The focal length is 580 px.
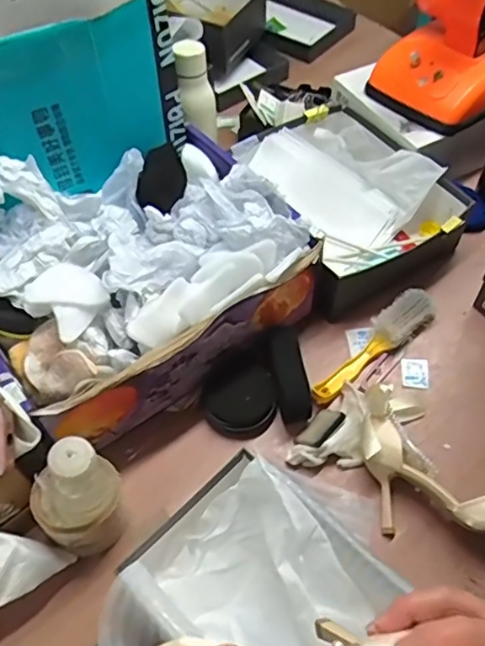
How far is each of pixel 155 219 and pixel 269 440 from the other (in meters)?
0.308

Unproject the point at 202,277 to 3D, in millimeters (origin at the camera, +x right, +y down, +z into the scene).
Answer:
(-46, -52, 678)

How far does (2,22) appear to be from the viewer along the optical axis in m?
0.612

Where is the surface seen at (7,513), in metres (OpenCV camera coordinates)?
(-0.251, 0.204, 0.623)

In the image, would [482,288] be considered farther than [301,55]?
No

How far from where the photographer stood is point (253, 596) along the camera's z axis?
1.875 ft

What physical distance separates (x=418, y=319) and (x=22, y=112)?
1.818 ft

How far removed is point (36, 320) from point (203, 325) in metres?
0.201

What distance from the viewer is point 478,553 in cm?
63.1

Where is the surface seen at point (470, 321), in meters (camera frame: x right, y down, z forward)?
(0.326, -0.002, 0.814)

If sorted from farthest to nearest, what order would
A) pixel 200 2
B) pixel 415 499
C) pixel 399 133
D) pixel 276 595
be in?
1. pixel 200 2
2. pixel 399 133
3. pixel 415 499
4. pixel 276 595

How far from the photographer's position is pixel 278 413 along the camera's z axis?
0.727 m

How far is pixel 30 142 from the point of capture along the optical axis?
698 millimetres

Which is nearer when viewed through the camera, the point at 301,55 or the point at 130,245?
the point at 130,245

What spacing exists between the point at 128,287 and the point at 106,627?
1.132 feet

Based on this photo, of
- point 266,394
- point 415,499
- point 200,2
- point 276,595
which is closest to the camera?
point 276,595

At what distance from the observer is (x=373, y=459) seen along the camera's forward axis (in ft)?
2.131

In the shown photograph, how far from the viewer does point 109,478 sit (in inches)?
23.37

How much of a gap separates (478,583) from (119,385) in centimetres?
44.3

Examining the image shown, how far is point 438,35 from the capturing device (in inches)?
35.03

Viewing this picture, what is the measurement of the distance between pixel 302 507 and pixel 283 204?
37.8 centimetres

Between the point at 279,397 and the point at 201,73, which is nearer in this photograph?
the point at 279,397

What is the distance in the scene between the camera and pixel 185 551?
61.6cm
